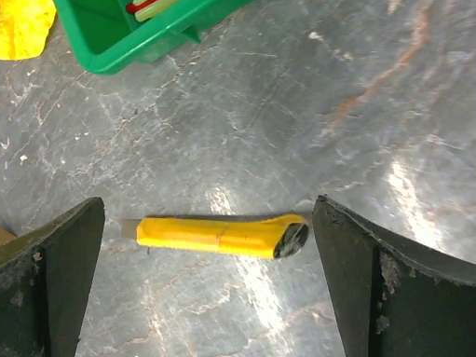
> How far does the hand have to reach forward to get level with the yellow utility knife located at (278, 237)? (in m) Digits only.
0.029
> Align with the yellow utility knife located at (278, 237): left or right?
right
